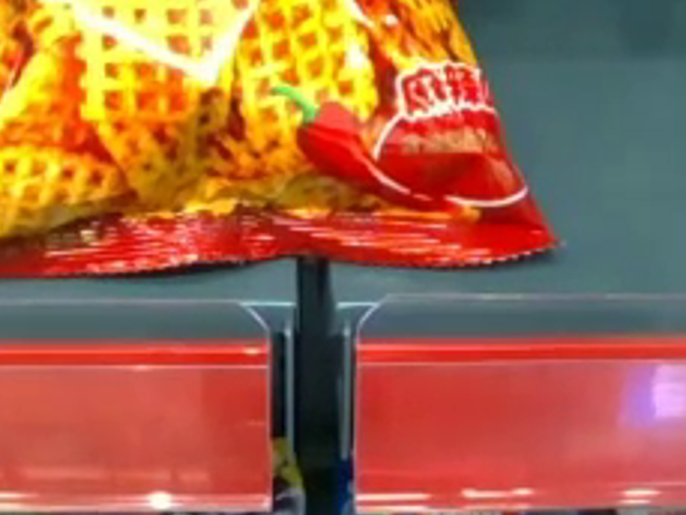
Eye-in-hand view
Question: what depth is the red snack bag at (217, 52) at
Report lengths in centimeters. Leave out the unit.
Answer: 19.8

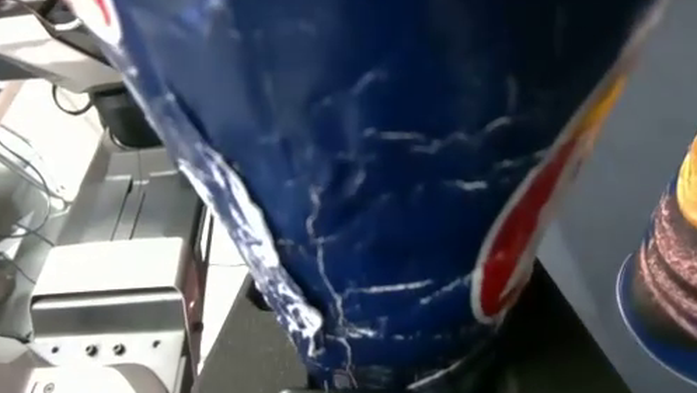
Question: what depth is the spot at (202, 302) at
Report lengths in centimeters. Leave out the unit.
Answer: 42.9

